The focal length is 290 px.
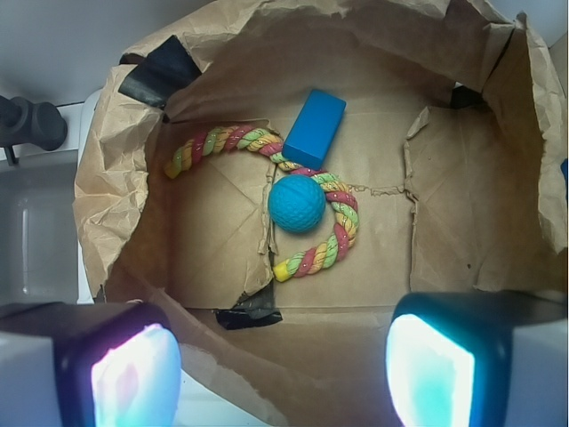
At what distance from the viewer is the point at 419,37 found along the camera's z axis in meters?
0.165

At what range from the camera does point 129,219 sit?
0.447 ft

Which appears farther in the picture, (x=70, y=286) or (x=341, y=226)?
(x=70, y=286)

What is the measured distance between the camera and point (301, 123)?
0.695ft

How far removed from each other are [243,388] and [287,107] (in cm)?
20.5

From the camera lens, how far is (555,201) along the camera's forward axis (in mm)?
116

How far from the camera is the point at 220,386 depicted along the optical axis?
0.106 meters

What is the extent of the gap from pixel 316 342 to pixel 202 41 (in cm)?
19.9

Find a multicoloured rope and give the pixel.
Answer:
(332, 190)

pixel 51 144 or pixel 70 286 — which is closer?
pixel 51 144

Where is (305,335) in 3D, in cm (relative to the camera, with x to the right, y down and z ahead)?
(2.5, 8.7, 21.3)

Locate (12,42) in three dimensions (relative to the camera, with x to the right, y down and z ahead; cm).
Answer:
(-19.6, -13.3, 19.4)

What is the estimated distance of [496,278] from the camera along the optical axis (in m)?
0.203

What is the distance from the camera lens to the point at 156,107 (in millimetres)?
141

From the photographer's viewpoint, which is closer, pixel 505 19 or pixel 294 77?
pixel 505 19

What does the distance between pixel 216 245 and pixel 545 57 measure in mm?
226

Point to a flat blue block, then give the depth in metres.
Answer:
[313,129], 0.211 metres

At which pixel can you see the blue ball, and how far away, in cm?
[297, 203], 19.1 cm

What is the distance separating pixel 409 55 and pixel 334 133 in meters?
0.070

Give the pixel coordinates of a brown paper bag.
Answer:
(223, 258)

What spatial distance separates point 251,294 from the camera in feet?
0.703
